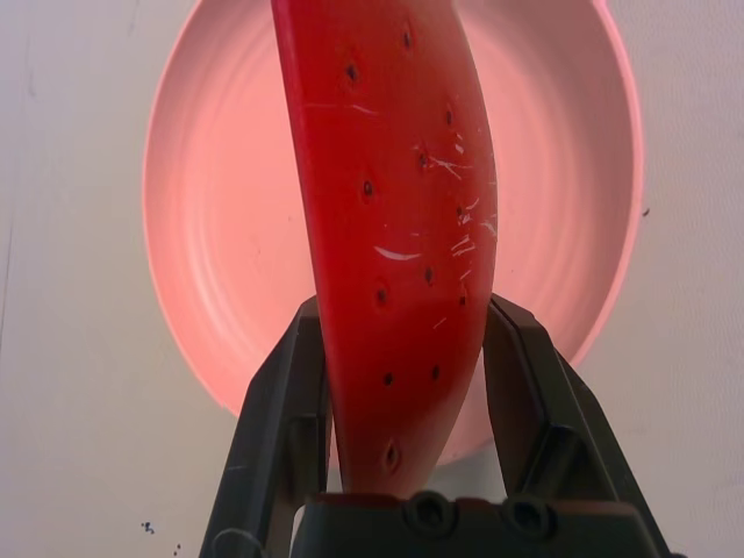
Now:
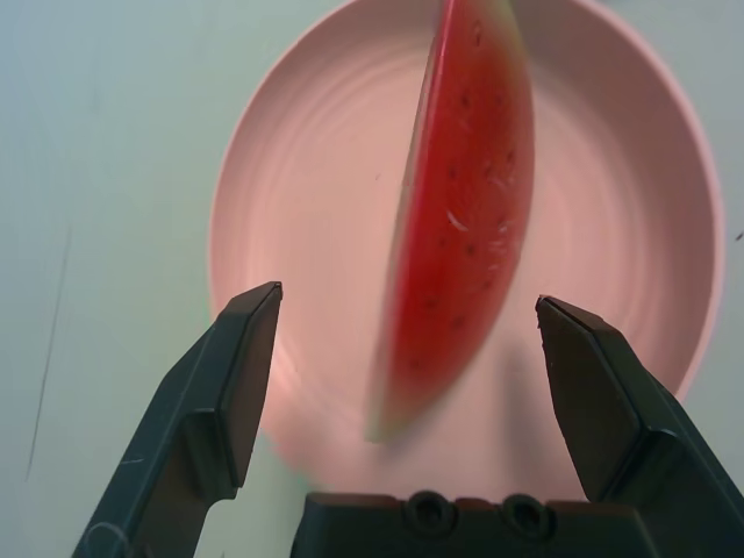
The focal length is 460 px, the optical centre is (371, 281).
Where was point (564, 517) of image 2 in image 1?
on the gripper
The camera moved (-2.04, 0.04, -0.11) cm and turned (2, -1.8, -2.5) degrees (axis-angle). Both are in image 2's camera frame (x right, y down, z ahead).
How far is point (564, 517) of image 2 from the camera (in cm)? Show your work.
Same point in image 1: it moves with the camera, so can't triangulate
Depth by eye ≈ 5.9 cm
